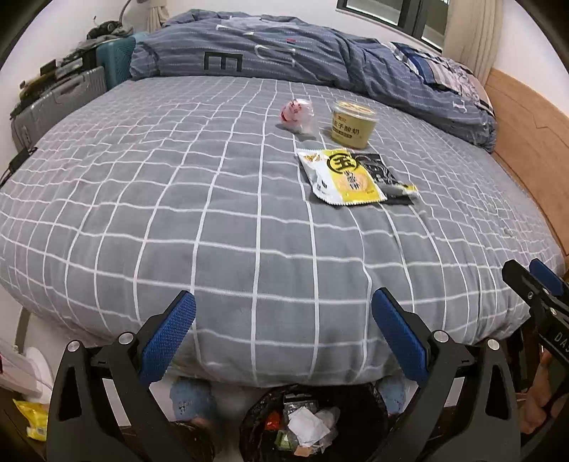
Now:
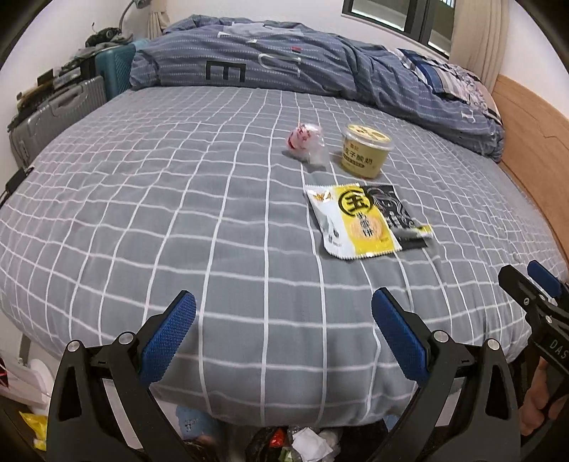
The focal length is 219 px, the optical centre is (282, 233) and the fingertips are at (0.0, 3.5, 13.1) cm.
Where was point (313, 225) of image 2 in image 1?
[303, 179]
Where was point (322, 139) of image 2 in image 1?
[312, 111]
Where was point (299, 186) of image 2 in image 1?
[291, 151]
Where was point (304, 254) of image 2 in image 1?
[295, 201]
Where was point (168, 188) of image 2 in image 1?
[171, 150]
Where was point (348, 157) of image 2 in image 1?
[336, 128]
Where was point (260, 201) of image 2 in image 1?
[255, 160]
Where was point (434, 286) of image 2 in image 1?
[422, 235]
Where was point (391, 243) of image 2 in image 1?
[376, 194]
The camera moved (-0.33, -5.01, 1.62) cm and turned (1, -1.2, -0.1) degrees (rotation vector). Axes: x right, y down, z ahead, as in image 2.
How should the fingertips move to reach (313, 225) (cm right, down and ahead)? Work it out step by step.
Match in image 1: (303, 179)
Lens distortion: small
Without the rotation = (303, 179) rotated by (-1, 1.2, 0.1) degrees = (308, 183)
Disparity in y = 183 − 225 = -42 px
Pixels from centre = 183 − 233 = -50 px
Depth = (focal length × move down − pixels from centre × move ahead) / disparity = (219 × (-5.01) − (-50) × 1.62) / (-42) = (-1097.19 − (-81)) / (-42) = -1016.19 / (-42) = 24.2 cm
Right of the camera = (x − centre x) × depth / focal length = (313 − 282) × 24.2 / 219 = 3.4 cm
Down from the camera = (y − centre y) × depth / focal length = (225 − 233) × 24.2 / 219 = -0.9 cm
From the fingertips = (right, down, depth) − fingertips = (3.4, -0.9, 24.2) − (0.0, 3.5, 13.1) = (3.4, -4.4, 11.1) cm
If I closed now, would that point be between the fingertips? no
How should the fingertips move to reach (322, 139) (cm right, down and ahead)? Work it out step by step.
Match in image 1: (312, 111)
Lens distortion: too large to triangulate
Estimated depth ≈ 28.4 cm
Right of the camera ≈ 5.6 cm
Down from the camera ≈ -13.2 cm
From the fingertips = (right, down, depth) − fingertips = (5.6, -13.2, 28.4) − (0.0, 3.5, 13.1) = (5.6, -16.7, 15.3) cm
If I closed now, would that point be between the fingertips? no
